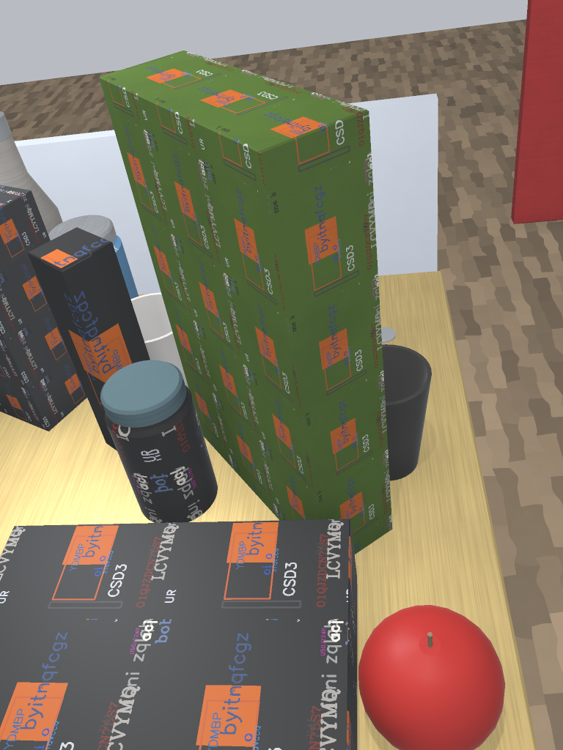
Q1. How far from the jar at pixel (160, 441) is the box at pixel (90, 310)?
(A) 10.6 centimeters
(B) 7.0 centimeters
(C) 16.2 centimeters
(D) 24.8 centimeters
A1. A

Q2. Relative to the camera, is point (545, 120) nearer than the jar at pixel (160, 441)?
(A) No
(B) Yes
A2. A

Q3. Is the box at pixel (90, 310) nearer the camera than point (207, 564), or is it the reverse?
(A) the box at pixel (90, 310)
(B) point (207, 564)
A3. B

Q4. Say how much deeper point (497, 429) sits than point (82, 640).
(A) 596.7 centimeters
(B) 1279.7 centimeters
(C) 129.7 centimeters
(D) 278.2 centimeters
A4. C

